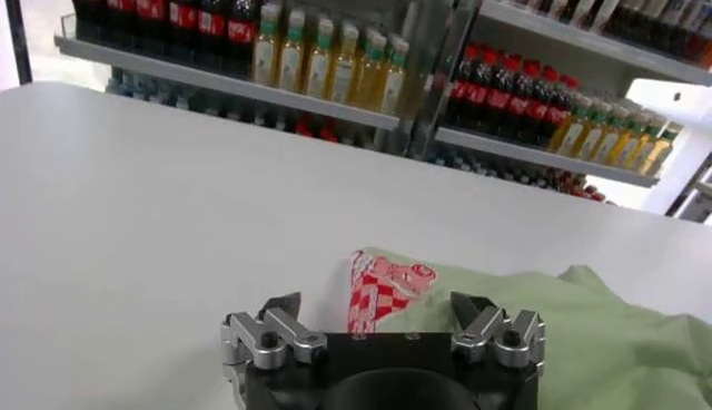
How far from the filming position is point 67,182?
0.306 metres

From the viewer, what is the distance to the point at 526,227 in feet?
1.562

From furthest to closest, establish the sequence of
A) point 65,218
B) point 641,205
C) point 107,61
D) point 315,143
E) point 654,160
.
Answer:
1. point 641,205
2. point 654,160
3. point 107,61
4. point 315,143
5. point 65,218

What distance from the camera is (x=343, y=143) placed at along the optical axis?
1224mm

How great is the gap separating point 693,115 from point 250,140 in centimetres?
240.1

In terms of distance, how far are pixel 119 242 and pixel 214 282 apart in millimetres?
77

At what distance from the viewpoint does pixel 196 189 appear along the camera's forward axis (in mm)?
349

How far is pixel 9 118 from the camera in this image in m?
0.365

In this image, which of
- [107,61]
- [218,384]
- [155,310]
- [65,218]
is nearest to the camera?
[218,384]

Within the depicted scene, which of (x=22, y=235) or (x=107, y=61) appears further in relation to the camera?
(x=107, y=61)

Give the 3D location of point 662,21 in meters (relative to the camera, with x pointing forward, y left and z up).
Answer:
(1.075, -0.903, 0.556)

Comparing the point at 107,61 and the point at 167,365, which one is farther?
the point at 107,61

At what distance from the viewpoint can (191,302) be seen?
0.779 feet

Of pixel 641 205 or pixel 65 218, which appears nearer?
pixel 65 218

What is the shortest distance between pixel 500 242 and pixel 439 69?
2.078ft

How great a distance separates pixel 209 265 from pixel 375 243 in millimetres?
152

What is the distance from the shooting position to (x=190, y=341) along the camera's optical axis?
0.213 meters

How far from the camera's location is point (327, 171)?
1.510ft

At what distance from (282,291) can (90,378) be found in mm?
119

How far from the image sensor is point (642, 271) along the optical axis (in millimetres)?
460

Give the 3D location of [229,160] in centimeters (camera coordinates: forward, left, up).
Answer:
(41.5, 14.3, 5.6)

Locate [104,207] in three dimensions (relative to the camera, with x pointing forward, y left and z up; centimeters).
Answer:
(29.2, 20.2, 0.2)

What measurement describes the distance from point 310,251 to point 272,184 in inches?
4.51
